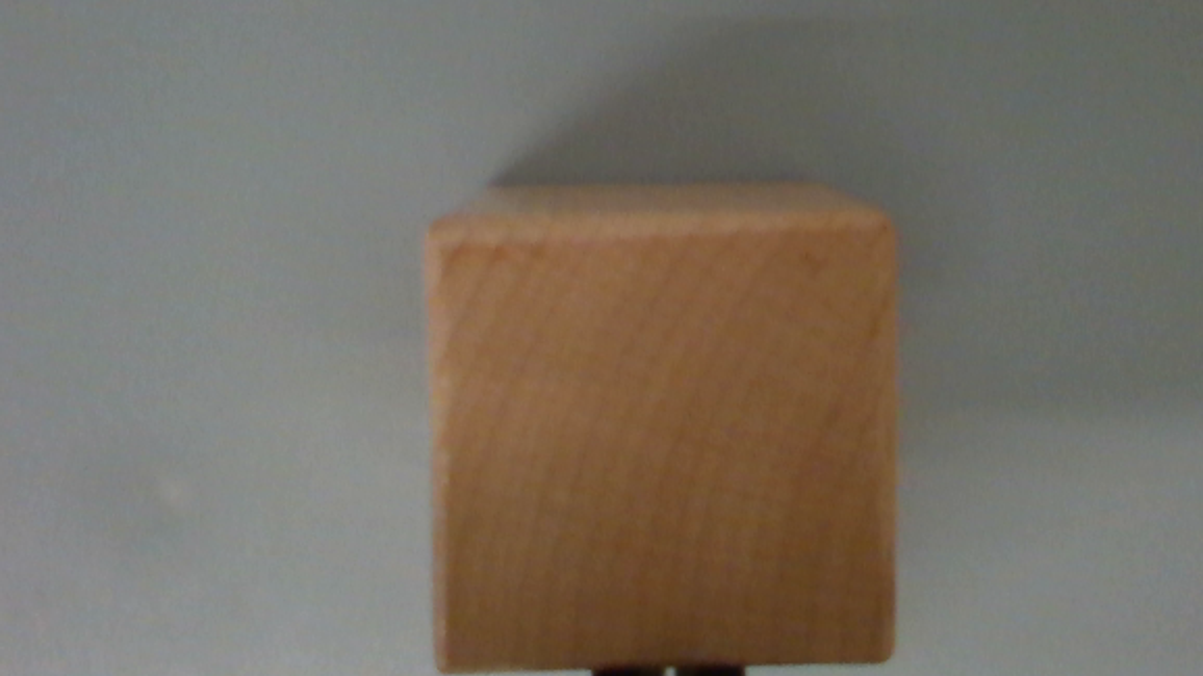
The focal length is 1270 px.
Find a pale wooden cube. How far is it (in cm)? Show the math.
Pixel: (662, 392)
Opposite edges: (434, 430), (894, 420)
Size in the image = sqrt((894 - 434)^2 + (430 - 420)^2) = 460 px
True size: about 4.1 cm
Distance = focal length * true size / size in the image = 1270 * 4.1 / 460 = 11.3 cm
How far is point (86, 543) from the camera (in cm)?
15.9
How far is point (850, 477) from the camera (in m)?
0.115
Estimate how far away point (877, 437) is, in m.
0.114
